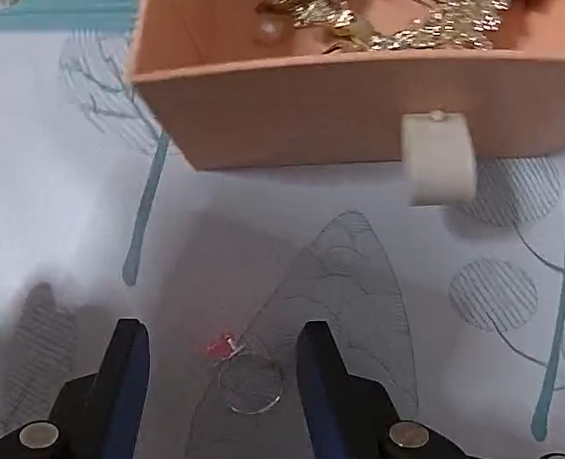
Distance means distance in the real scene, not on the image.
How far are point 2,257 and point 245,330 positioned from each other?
8.4 centimetres

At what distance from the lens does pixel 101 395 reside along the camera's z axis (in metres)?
0.089

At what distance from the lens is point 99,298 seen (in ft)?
0.470

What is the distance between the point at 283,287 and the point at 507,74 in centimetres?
7.7

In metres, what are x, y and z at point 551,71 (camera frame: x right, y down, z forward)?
(0.059, -0.033, 0.097)

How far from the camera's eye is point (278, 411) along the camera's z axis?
0.128 m

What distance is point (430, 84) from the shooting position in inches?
4.14

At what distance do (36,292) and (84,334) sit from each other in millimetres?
22

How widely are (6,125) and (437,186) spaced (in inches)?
5.81

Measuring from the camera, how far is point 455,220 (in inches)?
5.35

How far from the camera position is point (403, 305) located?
132 mm

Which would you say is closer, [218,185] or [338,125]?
[338,125]

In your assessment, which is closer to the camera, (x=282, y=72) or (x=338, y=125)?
(x=282, y=72)

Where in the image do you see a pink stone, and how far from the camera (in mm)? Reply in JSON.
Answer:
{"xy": [221, 346], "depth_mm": 135}

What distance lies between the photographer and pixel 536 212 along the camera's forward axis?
0.133 metres

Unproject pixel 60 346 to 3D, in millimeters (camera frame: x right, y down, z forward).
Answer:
(-65, 35, 140)

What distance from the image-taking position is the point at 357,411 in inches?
3.59
